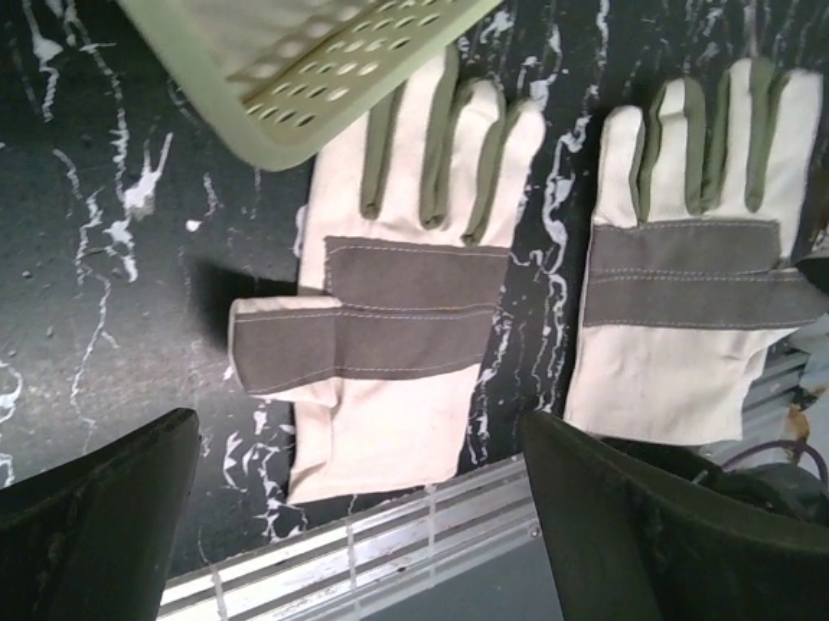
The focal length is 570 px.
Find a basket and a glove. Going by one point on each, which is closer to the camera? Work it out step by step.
Basket: at (278, 72), depth ≈ 23.2 cm
Glove: at (692, 281), depth ≈ 38.6 cm
Comparison: 23.2 < 38.6
Answer: basket
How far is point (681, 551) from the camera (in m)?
0.075
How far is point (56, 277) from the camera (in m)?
0.233
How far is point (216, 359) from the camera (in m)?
0.282
